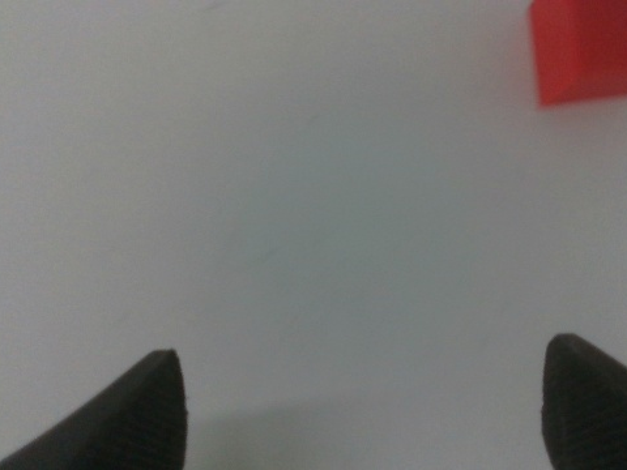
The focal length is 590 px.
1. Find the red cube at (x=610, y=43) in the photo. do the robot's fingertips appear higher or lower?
lower
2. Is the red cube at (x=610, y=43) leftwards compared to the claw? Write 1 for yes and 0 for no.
0
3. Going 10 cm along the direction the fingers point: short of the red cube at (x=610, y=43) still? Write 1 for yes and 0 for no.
1
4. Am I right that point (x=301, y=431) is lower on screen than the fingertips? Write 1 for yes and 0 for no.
1
